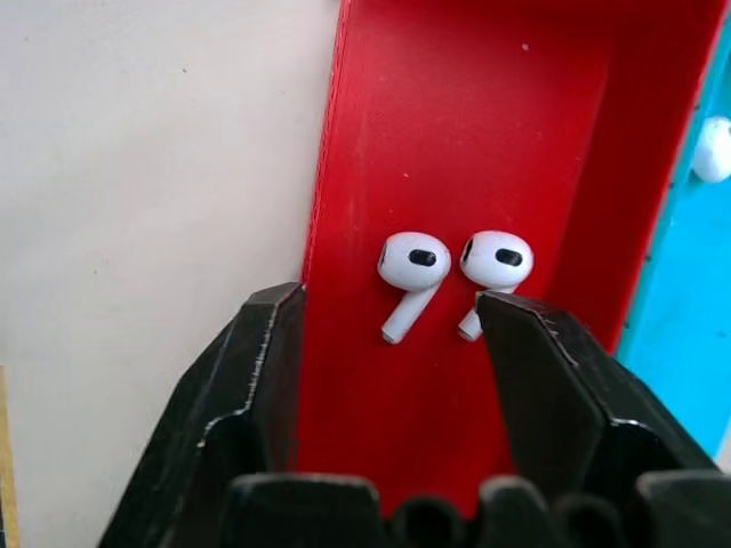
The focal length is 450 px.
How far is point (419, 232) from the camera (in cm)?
12.4
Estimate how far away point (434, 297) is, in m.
0.127
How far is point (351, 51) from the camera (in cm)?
11.2
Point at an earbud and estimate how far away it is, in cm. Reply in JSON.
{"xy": [415, 262], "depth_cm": 11.4}
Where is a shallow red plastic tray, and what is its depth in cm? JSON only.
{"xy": [527, 119], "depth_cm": 12.0}
